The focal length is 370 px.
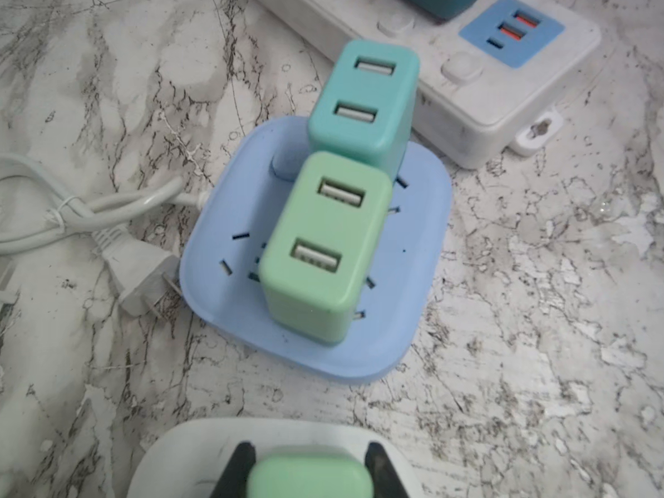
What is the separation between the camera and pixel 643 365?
141 mm

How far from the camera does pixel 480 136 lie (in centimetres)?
15.0

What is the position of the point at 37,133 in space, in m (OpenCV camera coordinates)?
(-0.154, -0.056, 0.183)

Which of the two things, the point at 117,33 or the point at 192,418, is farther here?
the point at 117,33

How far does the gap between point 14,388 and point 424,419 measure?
0.520ft

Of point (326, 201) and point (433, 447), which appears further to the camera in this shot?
point (433, 447)

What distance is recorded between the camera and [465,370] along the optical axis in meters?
0.140

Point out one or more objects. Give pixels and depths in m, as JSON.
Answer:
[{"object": "white square socket block", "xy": [173, 466], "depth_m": 0.123}, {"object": "blue square socket block", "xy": [416, 233], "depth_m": 0.122}, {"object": "teal plug", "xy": [363, 106], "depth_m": 0.102}]

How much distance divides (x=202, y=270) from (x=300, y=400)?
0.191 ft

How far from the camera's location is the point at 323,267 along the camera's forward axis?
0.282ft

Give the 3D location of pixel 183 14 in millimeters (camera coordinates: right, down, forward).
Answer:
(-88, -129, 213)

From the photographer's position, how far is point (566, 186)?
6.57 inches

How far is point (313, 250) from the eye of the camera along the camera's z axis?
0.285 ft

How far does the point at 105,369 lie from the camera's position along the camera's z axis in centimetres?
14.0

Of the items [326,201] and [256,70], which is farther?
[256,70]

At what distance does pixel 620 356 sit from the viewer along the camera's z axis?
14.2 centimetres

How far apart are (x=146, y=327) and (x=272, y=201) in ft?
0.243

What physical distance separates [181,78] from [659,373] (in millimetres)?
239
